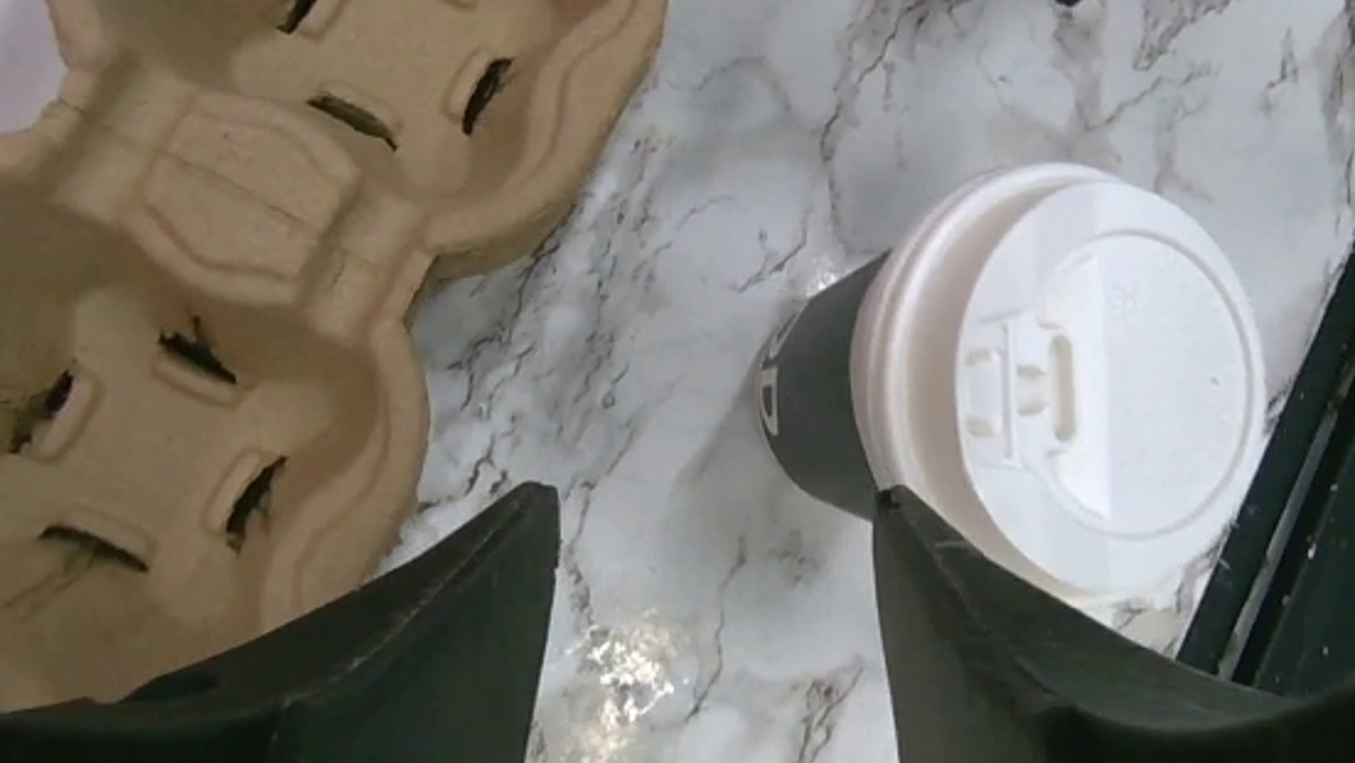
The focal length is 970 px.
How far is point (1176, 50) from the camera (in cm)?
34.0
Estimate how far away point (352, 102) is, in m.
0.221
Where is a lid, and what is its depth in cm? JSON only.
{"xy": [1110, 382], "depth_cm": 17.9}
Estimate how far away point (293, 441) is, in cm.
21.4
